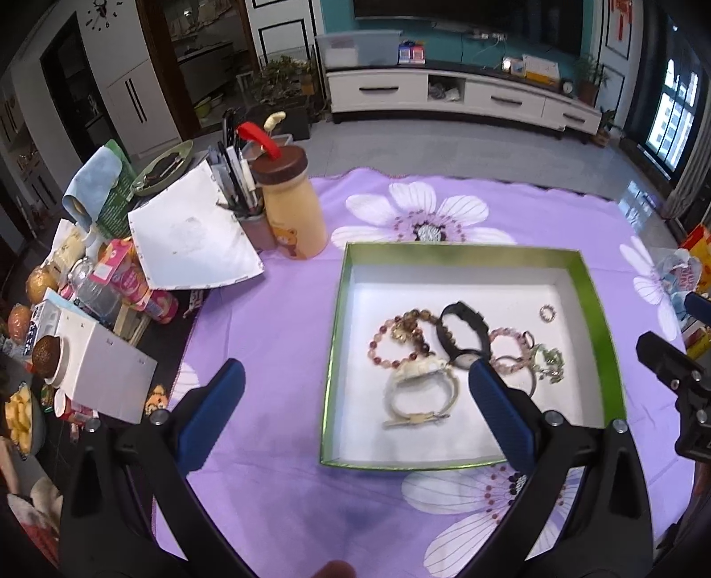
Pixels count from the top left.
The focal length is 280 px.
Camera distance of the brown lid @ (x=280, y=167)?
252 millimetres.

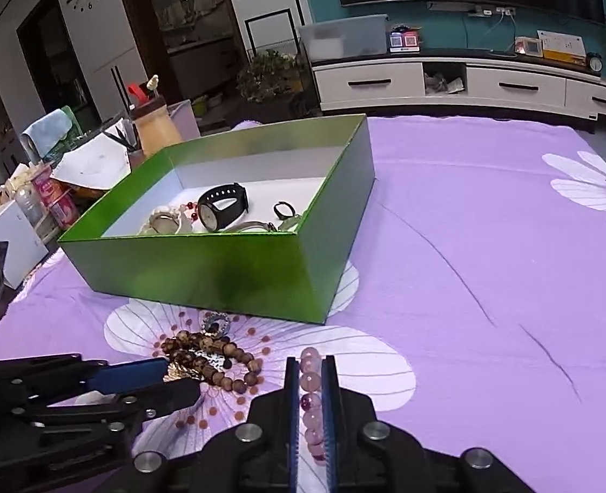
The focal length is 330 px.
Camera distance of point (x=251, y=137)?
370 millimetres.

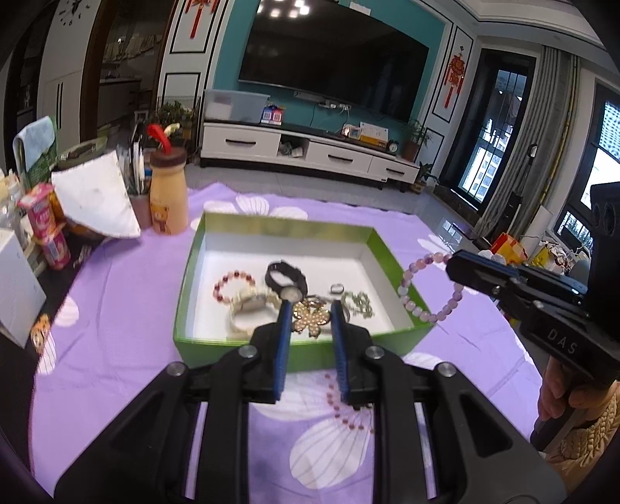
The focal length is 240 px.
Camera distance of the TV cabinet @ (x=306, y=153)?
1845 millimetres.

